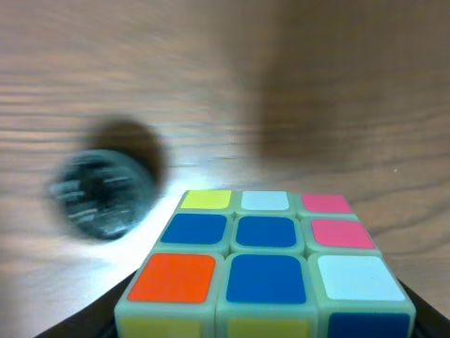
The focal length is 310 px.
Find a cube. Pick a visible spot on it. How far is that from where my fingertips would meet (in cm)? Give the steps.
Where the fingertips would meet: at (264, 280), depth ≈ 9.5 cm
Cube: at (366, 310), depth ≈ 5.9 cm
Forward = object depth − fingertip depth = 5.9 − 9.5 = -3.6 cm
Right of the fingertips ≈ 2.0 cm
Down from the fingertips ≈ -0.7 cm
Distance = √(forward² + right² + down²) = √((-3.6)² + 2.0² + (-0.7)²) = 4.2 cm
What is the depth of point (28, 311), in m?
0.20
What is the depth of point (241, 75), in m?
0.17
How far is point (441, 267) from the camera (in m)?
0.20
